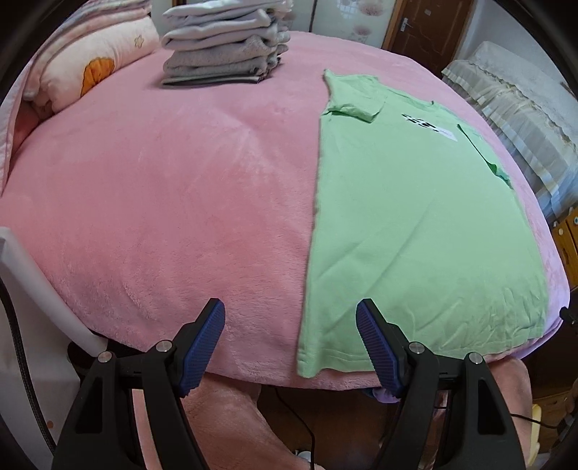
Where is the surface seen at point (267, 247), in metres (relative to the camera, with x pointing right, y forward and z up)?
(-0.015, 0.168, -0.002)

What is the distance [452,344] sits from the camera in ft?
0.498

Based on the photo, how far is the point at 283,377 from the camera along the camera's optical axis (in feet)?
0.472

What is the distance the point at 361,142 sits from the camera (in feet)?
0.811

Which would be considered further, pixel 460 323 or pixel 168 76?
pixel 168 76

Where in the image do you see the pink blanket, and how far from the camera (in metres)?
(162, 180), 0.192 metres

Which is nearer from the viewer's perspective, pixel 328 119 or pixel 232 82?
pixel 328 119

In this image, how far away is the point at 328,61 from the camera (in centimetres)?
47.9

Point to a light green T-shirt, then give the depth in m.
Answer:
[415, 216], 0.194 m

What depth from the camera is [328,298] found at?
0.495 feet

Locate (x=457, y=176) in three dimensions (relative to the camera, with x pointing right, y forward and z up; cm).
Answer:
(25.4, 25.0, 10.3)

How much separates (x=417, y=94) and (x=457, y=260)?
0.538m

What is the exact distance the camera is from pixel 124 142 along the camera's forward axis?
22.1cm

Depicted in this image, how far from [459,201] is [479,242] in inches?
2.35

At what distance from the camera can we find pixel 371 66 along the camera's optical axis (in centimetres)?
52.8

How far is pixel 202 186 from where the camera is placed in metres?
0.191

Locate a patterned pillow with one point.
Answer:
[90,65]

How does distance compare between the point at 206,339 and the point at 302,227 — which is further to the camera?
the point at 302,227

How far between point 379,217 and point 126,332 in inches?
9.55

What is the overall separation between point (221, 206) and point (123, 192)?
0.118 meters
